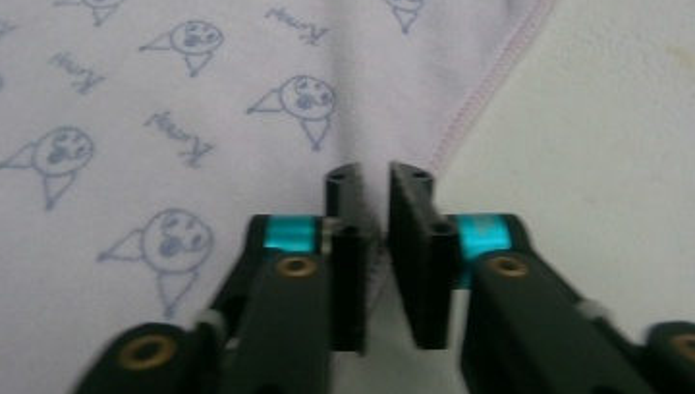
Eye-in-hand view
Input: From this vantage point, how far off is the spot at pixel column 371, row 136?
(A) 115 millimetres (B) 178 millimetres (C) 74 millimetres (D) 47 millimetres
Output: (A)
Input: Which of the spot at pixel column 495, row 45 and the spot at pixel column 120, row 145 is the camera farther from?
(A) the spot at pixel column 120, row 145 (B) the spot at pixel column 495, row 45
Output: (B)
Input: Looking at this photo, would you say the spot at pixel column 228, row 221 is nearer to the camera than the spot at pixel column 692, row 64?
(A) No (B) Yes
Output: (B)
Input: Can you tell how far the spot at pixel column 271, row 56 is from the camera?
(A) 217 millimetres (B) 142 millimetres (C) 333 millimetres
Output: (B)
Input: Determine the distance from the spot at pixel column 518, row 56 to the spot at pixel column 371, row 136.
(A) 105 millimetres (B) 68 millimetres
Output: (B)
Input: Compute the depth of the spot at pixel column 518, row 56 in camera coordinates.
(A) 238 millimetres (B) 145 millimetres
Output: (B)
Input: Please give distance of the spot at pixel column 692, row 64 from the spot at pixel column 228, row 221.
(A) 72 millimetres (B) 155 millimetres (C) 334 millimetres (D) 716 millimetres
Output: (B)
